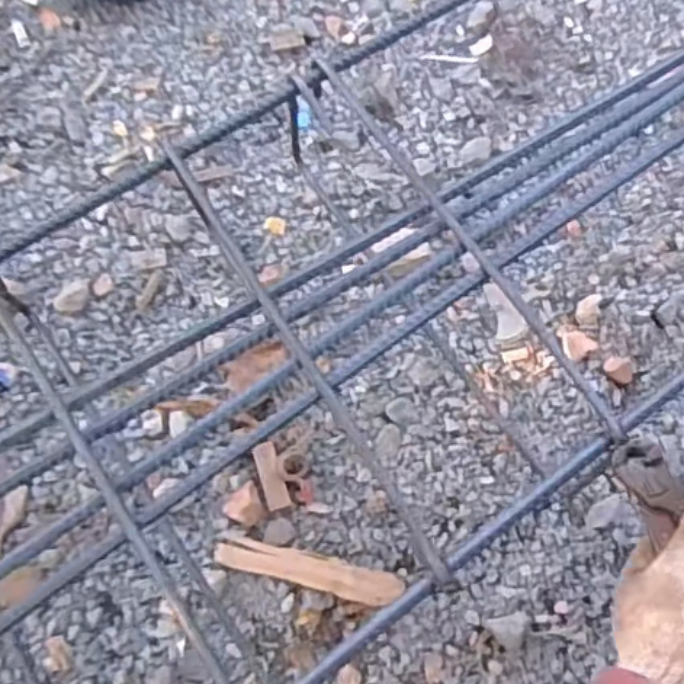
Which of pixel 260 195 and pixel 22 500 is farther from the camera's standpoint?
pixel 260 195

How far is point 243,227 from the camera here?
2.421 feet

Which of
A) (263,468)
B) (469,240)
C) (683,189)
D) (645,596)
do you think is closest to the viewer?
(645,596)

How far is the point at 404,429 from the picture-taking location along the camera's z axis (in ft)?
2.198

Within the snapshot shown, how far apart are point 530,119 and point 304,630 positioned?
1.667 feet

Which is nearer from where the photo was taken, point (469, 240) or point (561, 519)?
point (469, 240)

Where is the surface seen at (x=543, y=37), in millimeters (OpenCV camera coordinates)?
(204, -307, 798)

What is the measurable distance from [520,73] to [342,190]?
0.221m

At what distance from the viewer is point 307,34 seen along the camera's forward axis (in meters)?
0.801

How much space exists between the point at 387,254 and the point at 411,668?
0.317 meters

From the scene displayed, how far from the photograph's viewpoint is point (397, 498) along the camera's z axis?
2.134ft

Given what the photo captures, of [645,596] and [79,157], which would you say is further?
[79,157]

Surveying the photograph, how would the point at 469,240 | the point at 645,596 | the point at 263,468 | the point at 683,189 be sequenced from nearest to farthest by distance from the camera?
1. the point at 645,596
2. the point at 469,240
3. the point at 263,468
4. the point at 683,189

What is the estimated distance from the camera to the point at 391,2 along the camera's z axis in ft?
2.652

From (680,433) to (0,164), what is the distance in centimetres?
64.5

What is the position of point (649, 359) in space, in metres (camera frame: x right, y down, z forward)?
(0.272, 0.015, 0.690)

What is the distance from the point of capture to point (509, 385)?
681 mm

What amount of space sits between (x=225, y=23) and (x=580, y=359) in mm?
475

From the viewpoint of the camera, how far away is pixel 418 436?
0.668m

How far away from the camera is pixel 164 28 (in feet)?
2.641

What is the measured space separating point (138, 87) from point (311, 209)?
0.680 ft

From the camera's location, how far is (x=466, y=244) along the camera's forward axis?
0.510m

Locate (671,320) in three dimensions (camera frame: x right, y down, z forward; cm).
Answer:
(29.2, -1.9, 69.2)
